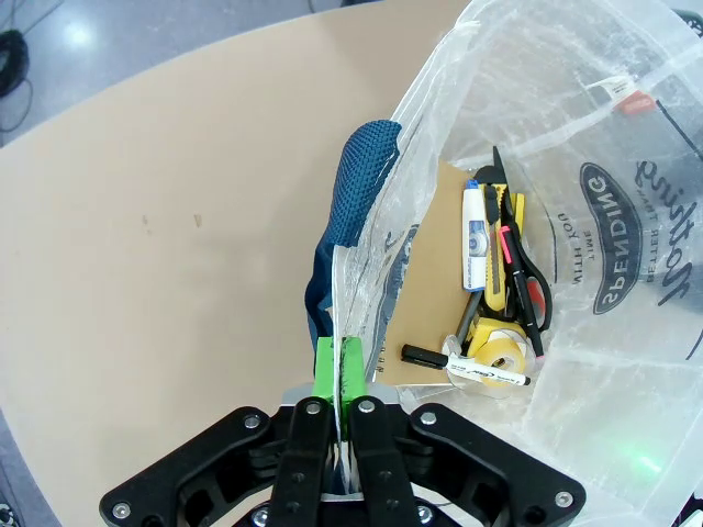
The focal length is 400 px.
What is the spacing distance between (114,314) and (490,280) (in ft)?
1.280

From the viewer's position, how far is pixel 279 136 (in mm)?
384

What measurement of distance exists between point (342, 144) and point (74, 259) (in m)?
0.322

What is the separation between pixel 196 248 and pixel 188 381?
140 mm

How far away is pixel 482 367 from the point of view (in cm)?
33.8

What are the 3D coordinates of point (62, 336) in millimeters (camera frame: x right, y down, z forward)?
(-334, 78, 370)

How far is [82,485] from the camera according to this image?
14.83 inches

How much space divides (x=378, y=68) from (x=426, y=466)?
1.292 ft

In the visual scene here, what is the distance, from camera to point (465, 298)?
37.1cm

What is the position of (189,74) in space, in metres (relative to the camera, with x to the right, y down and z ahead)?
(-0.176, -0.213, 0.373)

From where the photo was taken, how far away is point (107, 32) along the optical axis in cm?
114.9

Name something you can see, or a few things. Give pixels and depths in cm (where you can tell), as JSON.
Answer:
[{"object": "yellow tape dispenser", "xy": [494, 351], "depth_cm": 34.9}, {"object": "navy handle", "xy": [357, 181]}]

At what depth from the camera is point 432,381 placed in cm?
34.3

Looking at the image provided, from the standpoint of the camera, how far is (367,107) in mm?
390

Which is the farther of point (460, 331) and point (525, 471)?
point (460, 331)

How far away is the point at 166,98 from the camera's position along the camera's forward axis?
1.221 ft

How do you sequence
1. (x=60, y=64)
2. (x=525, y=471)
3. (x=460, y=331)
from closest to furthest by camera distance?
(x=525, y=471)
(x=460, y=331)
(x=60, y=64)

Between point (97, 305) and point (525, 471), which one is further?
point (97, 305)
